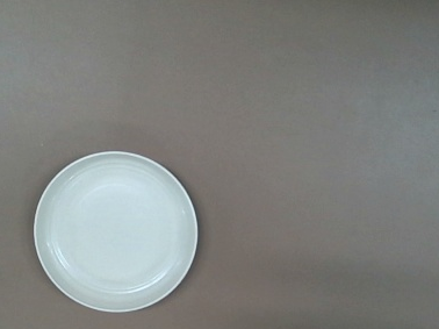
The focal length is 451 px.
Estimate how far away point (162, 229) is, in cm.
56.2
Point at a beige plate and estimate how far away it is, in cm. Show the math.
Location: (114, 231)
Edge pixels: (34, 231), (197, 231)
Apparent span = 197 - 34 = 163 px
Physical span ≈ 20.0 cm
Depth = focal length × physical span / apparent span = 451 × 20.0 / 163 = 55.3 cm
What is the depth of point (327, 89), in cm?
54.0
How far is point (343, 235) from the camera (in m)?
0.568
